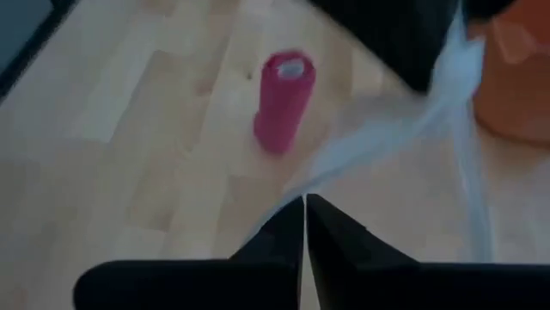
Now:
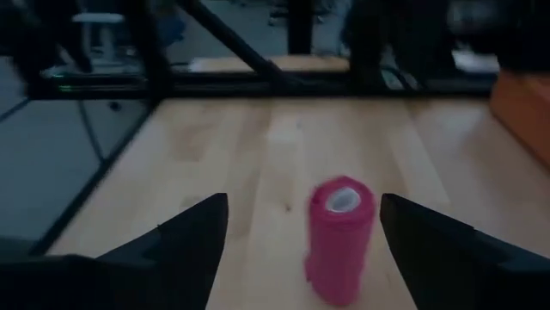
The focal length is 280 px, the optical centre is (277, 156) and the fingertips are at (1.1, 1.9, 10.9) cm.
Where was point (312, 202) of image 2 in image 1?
[266, 66]
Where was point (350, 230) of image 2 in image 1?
[293, 93]
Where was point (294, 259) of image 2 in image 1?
[246, 118]
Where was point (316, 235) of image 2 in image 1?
[266, 94]
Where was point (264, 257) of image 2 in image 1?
[222, 112]
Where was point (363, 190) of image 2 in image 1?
[307, 64]
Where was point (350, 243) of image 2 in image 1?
[290, 103]
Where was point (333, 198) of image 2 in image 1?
[284, 66]
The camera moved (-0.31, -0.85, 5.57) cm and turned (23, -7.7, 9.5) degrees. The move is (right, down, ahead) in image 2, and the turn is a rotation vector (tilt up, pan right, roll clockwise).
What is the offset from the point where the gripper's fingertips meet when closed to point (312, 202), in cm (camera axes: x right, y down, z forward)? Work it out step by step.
Match in image 1: (266, 66)
Lens distortion: small
With the camera's turn undone = (266, 66) rotated by (-23, 7.7, -9.5) degrees = (299, 181)
Shift in y = 181 - 202 = -21 px
Pixels from centre = 181 - 156 = 25 px
Depth = (focal length × move down - pixels from centre × move ahead) / shift = (280 × (-0.85) - 25 × 5.57) / (-21) = (-238 - 139.25) / (-21) = -377.25 / (-21) = 18.0 cm
Right of the camera = (x - centre x) × depth / focal length = (312 - 277) × 18.0 / 280 = 2.2 cm
Down from the camera = (y - centre y) × depth / focal length = (202 - 156) × 18.0 / 280 = 3.0 cm
Offset = (right, down, depth) - fingertips = (2.2, 3.0, 18.0) - (1.1, 1.9, 10.9) = (1.1, 1.1, 7.1) cm
Would closing now pinch that exact spot? no
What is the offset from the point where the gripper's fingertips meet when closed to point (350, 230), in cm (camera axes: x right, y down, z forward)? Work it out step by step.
Match in image 1: (293, 93)
Lens distortion: small
With the camera's turn undone = (293, 93) rotated by (-23, 7.7, -9.5) degrees = (330, 202)
Shift in y = 202 - 230 = -28 px
Pixels from centre = 202 - 156 = 46 px
Depth = (focal length × move down - pixels from centre × move ahead) / shift = (280 × (-0.85) - 46 × 5.57) / (-28) = (-238 - 256.22) / (-28) = -494.22 / (-28) = 17.7 cm
Right of the camera = (x - centre x) × depth / focal length = (350 - 277) × 17.7 / 280 = 4.6 cm
Down from the camera = (y - centre y) × depth / focal length = (230 - 156) × 17.7 / 280 = 4.7 cm
Offset = (right, down, depth) - fingertips = (4.6, 4.7, 17.7) - (1.1, 1.9, 10.9) = (3.5, 2.8, 6.8) cm
Would closing now pinch that exact spot? no
